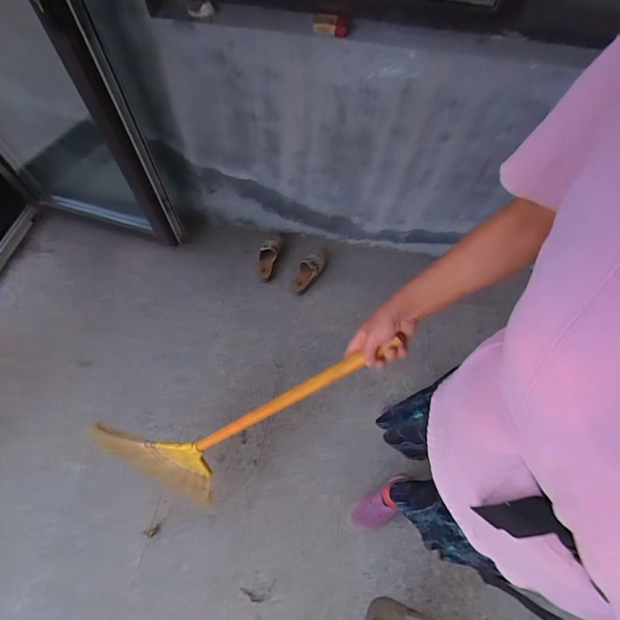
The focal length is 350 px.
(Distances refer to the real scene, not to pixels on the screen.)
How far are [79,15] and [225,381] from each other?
44.11 inches

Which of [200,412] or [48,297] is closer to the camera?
[200,412]

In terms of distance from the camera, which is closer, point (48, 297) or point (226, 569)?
point (226, 569)

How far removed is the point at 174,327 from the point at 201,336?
0.12 metres

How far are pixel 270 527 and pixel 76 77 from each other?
1.42 meters

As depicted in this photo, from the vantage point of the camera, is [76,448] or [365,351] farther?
[76,448]

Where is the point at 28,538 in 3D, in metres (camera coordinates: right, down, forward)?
(-0.861, 0.698, 1.068)

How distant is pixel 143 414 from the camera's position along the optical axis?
1.26 m

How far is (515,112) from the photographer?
924 millimetres

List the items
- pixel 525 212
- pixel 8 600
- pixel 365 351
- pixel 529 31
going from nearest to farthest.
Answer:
pixel 525 212, pixel 365 351, pixel 529 31, pixel 8 600

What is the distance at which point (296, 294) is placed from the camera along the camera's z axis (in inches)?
57.98

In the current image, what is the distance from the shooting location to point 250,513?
3.678 feet

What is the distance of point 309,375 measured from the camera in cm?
132.8

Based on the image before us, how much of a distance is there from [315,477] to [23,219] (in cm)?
166.5

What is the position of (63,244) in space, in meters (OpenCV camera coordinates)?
(-1.135, -0.301, 1.605)

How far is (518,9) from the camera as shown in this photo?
86.5 cm

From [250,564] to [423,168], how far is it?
1.38 meters

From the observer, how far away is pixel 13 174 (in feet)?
4.71

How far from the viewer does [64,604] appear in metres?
1.00

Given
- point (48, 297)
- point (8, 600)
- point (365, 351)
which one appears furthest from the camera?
point (48, 297)

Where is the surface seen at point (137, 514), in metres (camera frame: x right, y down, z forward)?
(-0.550, 0.652, 1.112)

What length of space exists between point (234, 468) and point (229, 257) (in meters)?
0.85

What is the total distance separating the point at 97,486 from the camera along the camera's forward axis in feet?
3.79
